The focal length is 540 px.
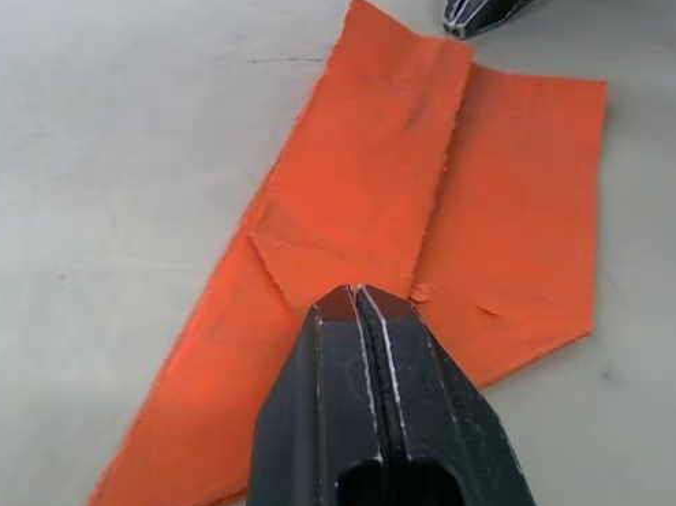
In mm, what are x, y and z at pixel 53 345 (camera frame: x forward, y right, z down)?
(105, -57, 19)

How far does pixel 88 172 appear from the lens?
135mm

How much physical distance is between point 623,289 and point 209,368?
0.281 feet

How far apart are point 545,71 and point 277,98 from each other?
7.7cm

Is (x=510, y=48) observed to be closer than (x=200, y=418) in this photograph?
No

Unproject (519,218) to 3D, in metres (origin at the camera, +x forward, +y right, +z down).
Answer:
(0.121, 0.040, -0.008)

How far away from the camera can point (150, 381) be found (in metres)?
0.10

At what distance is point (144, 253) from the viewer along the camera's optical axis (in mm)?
118

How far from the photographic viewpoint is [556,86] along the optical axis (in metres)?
0.15

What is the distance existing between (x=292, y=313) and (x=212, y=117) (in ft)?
0.23

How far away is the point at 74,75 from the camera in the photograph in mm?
159

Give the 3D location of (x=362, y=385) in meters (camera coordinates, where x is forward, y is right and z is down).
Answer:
(0.065, 0.003, 0.016)

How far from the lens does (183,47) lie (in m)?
0.17

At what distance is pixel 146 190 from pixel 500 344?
8.9 cm

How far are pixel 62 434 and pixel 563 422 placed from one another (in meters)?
0.09

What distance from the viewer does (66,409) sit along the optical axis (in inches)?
3.77

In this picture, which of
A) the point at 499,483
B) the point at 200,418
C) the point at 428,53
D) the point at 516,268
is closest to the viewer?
the point at 499,483

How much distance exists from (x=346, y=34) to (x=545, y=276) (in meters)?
0.09

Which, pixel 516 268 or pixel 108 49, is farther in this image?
pixel 108 49

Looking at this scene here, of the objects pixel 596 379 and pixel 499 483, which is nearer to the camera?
pixel 499 483

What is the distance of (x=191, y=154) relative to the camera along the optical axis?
5.41 inches

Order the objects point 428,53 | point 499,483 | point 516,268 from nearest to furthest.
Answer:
point 499,483 → point 516,268 → point 428,53

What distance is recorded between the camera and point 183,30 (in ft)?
0.57
